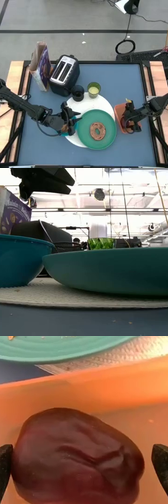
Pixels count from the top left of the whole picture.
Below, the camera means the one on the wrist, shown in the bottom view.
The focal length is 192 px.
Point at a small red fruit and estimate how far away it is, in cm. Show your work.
Pixel: (77, 461)
Edges: (14, 448), (139, 479)
Size in the image = sqrt((139 - 14)^2 + (479 - 448)^2) = 129 px
Actual size: about 6.5 cm
Distance = focal length * actual size / size in the image = 192 * 6.5 / 129 = 9.7 cm
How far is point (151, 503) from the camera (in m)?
0.13
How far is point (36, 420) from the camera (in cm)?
10.3
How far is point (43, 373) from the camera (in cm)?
16.8
